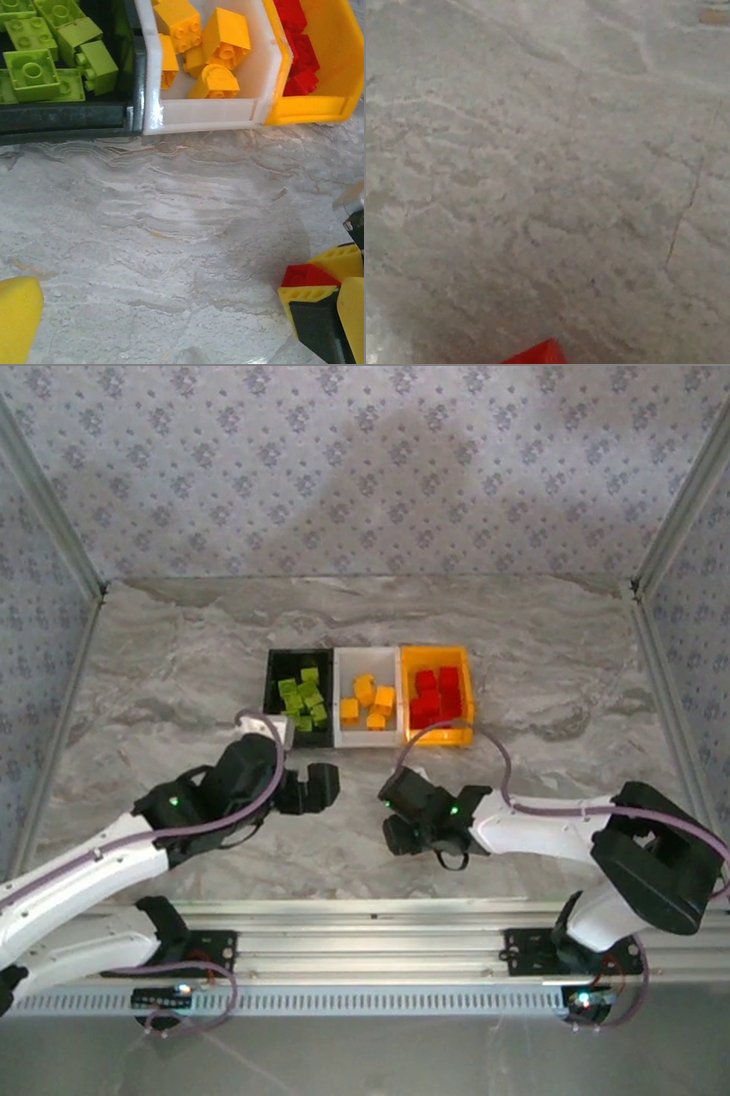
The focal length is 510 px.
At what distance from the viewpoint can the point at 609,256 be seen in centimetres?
9.6

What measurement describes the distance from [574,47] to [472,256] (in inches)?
1.72

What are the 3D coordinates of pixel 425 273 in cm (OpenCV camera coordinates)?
(-2.4, 1.8, 9.8)

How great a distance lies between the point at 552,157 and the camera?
9.7cm

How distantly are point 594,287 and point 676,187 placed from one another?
2.4cm

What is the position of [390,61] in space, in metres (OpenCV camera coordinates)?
(-0.031, -0.023, 0.099)

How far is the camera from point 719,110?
95 millimetres

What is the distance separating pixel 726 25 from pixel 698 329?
0.056 m

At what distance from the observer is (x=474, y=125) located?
9.8cm

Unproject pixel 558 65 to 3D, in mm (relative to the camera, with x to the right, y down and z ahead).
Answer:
(2, -22, 97)

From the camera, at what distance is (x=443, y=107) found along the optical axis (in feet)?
0.322

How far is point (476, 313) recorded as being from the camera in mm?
97

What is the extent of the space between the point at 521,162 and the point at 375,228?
3.2 cm

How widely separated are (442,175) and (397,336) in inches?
1.30

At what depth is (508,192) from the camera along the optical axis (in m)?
0.097

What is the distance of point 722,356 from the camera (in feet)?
0.309

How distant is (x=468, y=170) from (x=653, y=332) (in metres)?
0.046

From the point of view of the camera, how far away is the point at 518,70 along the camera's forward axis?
0.320ft
